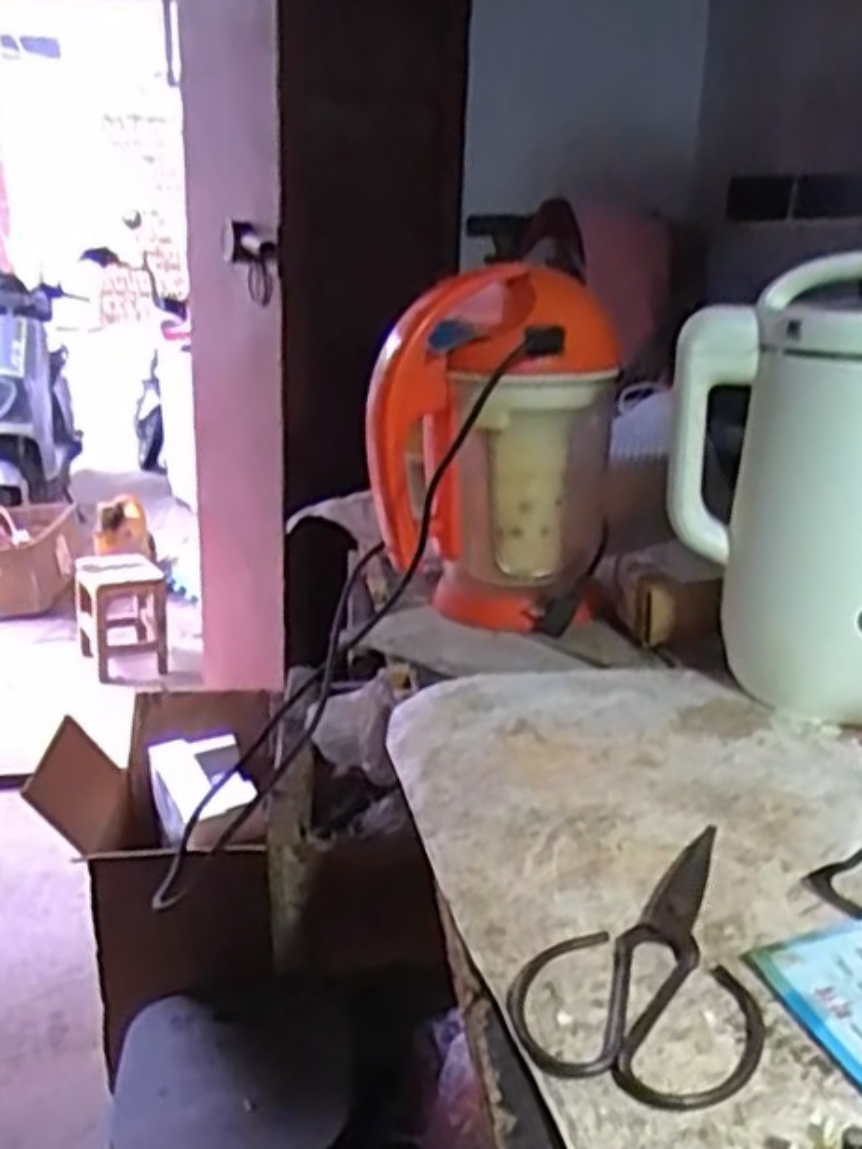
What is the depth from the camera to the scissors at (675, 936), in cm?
49.6
